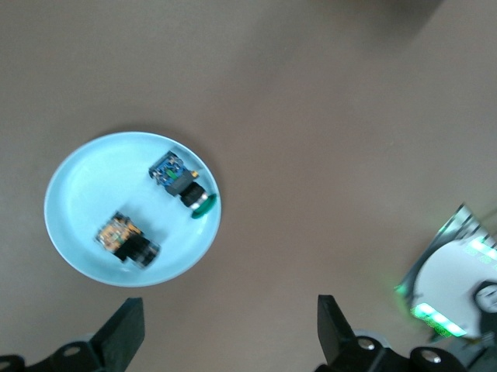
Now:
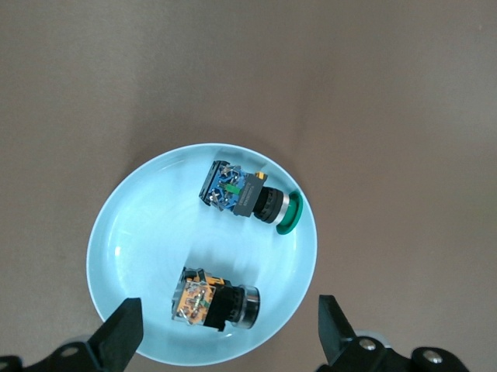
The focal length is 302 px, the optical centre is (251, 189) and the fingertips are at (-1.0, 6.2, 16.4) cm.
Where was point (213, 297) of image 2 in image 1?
[128, 239]
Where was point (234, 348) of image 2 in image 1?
[126, 279]
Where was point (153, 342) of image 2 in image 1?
[73, 252]
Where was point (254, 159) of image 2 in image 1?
[196, 161]
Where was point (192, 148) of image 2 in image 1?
[157, 137]
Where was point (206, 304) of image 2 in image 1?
[121, 241]
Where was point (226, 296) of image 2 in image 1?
[136, 241]
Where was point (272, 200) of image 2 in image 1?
[195, 193]
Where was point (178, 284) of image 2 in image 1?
[107, 220]
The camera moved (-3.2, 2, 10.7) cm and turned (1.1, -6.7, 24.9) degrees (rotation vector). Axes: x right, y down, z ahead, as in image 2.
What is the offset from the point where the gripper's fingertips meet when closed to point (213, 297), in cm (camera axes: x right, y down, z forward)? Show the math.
Match in image 1: (128, 239)
Lens distortion: small
Without the rotation = (128, 239) rotated by (-1.1, 6.7, -24.9) degrees = (198, 281)
Disparity in y = 281 - 297 = -16 px
Pixels from centre = 281 - 189 = 92 px
Depth = (focal length × move down - pixels from centre × move ahead) / disparity = (302 × 2 - 92 × 10.7) / (-16) = (604 - 984.4) / (-16) = -380.4 / (-16) = 23.8 cm
Right of the camera = (x - centre x) × depth / focal length = (213 - 251) × 23.8 / 302 = -3.0 cm
Down from the camera = (y - centre y) × depth / focal length = (297 - 189) × 23.8 / 302 = 8.5 cm
Offset = (right, down, depth) - fingertips = (-3.0, 8.5, 23.8) - (-1.0, 6.2, 16.4) = (-2.0, 2.3, 7.4) cm
Would the fingertips close on that exact spot? no
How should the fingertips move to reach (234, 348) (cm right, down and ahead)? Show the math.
Match in image 1: (126, 279)
Lens distortion: small
Without the rotation = (126, 279) rotated by (-1.1, 6.7, -24.9) degrees = (212, 318)
Disparity in y = 318 - 348 = -30 px
Pixels from centre = 318 - 189 = 129 px
Depth = (focal length × move down - pixels from centre × move ahead) / disparity = (302 × 2 - 129 × 10.7) / (-30) = (604 - 1380.3) / (-30) = -776.3 / (-30) = 25.9 cm
Right of the camera ≈ -1.5 cm
Down from the camera ≈ 13.8 cm
Offset = (right, down, depth) - fingertips = (-1.5, 13.8, 25.9) - (-1.0, 6.2, 16.4) = (-0.5, 7.6, 9.5) cm
Would the fingertips close on that exact spot? no
